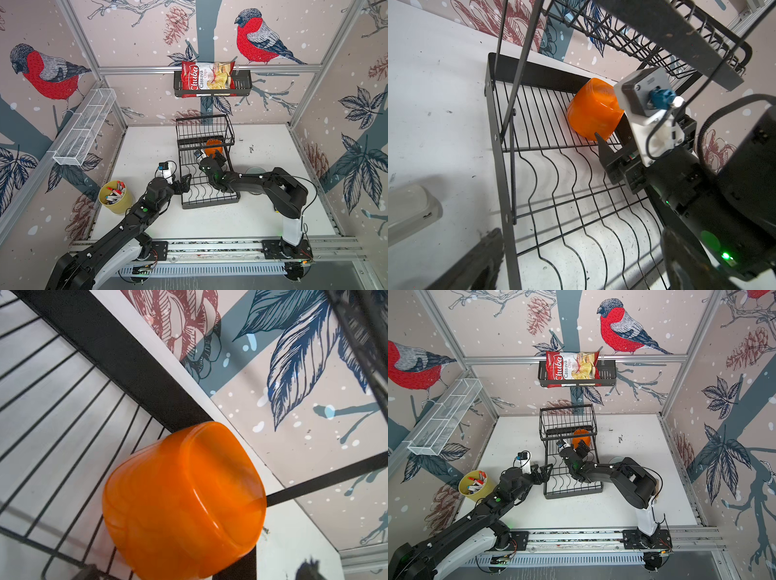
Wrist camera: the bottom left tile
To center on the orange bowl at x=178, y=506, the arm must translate left.
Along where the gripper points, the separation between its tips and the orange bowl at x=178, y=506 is 0.040 meters.
